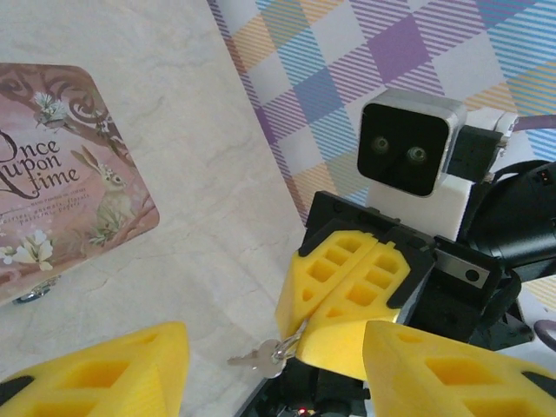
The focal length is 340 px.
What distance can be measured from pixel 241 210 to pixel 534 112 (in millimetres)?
516

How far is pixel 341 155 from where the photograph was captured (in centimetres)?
73.3

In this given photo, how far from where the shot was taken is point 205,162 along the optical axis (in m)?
0.564

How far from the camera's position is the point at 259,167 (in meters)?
0.683

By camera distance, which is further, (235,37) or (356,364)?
(235,37)

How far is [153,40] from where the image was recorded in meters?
0.555

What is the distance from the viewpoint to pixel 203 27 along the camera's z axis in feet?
2.235

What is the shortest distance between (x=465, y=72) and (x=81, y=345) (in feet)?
2.274

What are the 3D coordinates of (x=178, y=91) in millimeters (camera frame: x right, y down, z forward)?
(-158, -197, 567)

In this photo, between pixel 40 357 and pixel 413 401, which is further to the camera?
pixel 40 357

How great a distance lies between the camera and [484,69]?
1.881ft

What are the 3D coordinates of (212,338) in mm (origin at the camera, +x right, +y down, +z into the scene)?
(-83, 177, 468)

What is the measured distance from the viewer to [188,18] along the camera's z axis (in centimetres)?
64.9

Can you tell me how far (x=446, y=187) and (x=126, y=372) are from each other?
15.7cm

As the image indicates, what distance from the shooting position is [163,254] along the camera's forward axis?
0.448 metres

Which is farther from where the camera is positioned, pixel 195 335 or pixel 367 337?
pixel 195 335

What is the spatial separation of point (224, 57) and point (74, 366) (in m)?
0.731

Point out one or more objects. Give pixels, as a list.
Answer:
- key (261, 356)
